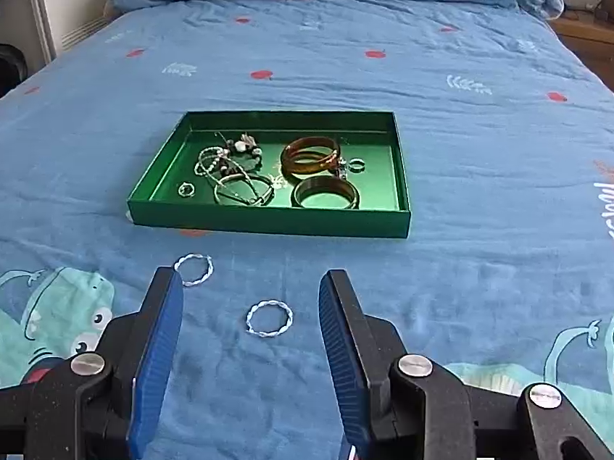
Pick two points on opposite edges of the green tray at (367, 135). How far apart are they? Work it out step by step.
True size ≈ 31.1 cm
Edges: (148, 167), (405, 175)
Size in the image = √((405 - 148)² + (175 - 167)²) = 257 px
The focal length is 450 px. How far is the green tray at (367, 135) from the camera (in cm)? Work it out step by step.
Distance = focal length · true size / size in the image = 450 · 31.1 / 257 = 54.5 cm
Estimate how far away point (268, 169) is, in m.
0.55
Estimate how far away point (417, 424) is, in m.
0.07
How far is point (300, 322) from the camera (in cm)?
36.0
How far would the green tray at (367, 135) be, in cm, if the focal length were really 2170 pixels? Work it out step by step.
Distance = focal length · true size / size in the image = 2170 · 31.1 / 257 = 262.6 cm
